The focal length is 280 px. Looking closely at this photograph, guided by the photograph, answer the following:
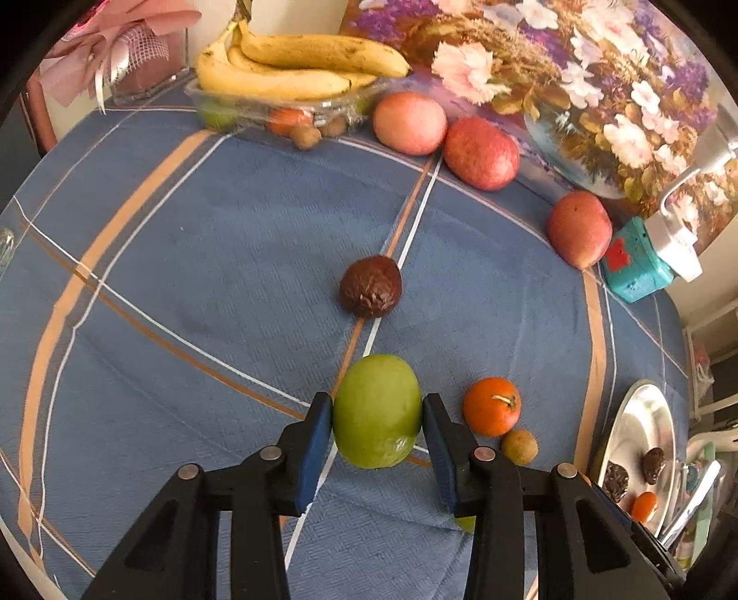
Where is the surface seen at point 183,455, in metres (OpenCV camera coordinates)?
(-0.102, 0.071, 0.115)

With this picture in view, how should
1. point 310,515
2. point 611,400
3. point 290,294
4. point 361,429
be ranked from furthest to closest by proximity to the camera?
point 611,400, point 290,294, point 310,515, point 361,429

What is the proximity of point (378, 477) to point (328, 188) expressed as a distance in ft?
0.648

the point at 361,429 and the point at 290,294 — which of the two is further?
the point at 290,294

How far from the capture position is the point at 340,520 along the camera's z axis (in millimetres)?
124

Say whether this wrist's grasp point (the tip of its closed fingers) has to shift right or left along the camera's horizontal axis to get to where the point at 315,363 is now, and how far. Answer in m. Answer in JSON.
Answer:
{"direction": "left", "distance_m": 0.031}

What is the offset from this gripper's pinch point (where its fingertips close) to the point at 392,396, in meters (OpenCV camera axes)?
(0.008, -0.007, -0.025)

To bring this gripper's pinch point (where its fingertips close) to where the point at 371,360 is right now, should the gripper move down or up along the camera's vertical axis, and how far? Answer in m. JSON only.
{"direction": "up", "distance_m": 0.020}

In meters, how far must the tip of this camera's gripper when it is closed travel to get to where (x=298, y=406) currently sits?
0.041

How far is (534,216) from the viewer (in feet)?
0.823

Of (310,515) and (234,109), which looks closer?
(310,515)

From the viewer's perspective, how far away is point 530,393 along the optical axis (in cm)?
17.4

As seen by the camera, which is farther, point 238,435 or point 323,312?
point 323,312

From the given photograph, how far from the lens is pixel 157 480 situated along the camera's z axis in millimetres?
105

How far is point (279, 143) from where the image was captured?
0.204 metres

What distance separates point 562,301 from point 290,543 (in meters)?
0.270

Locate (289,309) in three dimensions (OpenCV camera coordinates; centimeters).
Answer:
(-4.8, -0.8, 15.8)

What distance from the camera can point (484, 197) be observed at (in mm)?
235

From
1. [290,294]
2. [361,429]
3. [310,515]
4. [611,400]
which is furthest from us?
[611,400]

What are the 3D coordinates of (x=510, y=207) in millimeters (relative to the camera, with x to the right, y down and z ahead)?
(137, -117, 243)

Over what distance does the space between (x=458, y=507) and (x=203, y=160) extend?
0.929 feet

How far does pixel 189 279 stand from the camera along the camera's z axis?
5.85 inches

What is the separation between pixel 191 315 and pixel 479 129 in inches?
10.65

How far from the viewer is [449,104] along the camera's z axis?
22.7 centimetres

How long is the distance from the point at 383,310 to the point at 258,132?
206 millimetres

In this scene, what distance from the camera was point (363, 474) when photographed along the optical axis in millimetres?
136

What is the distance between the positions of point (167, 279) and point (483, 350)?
8.33 inches
